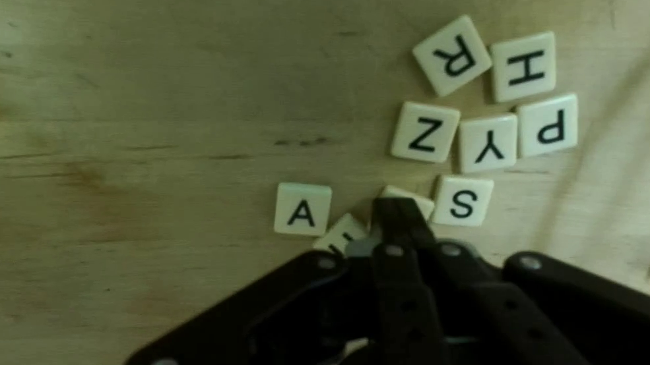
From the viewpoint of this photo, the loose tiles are 0.159 metres away.
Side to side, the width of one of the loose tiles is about 0.020 metres.
